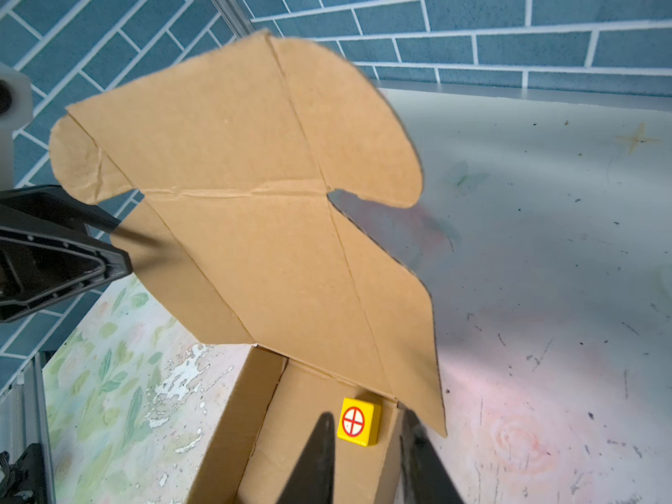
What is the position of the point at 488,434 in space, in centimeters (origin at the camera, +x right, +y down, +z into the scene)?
(11.5, 12.9, 19.9)

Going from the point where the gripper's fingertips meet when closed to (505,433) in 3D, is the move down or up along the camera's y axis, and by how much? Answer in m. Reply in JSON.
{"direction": "down", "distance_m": 0.071}

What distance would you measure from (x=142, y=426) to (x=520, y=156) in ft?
1.786

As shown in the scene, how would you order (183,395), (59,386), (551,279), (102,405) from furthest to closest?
1. (59,386)
2. (102,405)
3. (183,395)
4. (551,279)

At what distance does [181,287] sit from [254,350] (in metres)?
0.090

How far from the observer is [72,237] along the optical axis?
0.189m

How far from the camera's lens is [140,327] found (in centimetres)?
48.4

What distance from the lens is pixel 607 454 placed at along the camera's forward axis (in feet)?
0.535

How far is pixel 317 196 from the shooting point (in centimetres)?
10.7

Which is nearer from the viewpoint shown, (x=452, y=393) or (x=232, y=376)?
(x=452, y=393)

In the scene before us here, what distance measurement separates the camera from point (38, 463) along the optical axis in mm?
442

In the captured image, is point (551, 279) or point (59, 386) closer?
point (551, 279)

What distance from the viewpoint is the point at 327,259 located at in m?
0.127

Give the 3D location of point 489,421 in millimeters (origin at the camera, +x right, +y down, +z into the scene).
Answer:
(117, 121, 202)

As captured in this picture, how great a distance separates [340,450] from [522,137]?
34.8cm

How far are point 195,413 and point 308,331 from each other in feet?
0.845

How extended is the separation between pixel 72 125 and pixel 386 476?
0.901ft

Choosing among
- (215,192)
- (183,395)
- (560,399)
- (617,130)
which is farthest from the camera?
(183,395)

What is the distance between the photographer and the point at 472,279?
0.256 meters

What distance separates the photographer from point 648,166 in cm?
22.4

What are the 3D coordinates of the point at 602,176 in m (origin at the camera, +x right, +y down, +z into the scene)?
(0.243, -0.065, 0.240)

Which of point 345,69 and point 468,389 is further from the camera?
point 468,389

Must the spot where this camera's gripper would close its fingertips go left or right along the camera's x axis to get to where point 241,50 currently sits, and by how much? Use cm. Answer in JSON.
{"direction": "left", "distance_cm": 3.5}

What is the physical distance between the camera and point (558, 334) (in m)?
0.204

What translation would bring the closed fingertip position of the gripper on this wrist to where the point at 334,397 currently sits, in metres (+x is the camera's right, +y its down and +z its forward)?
(-0.008, 0.077, 0.177)

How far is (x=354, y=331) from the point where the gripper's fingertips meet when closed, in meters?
0.061

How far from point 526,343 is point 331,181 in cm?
21.2
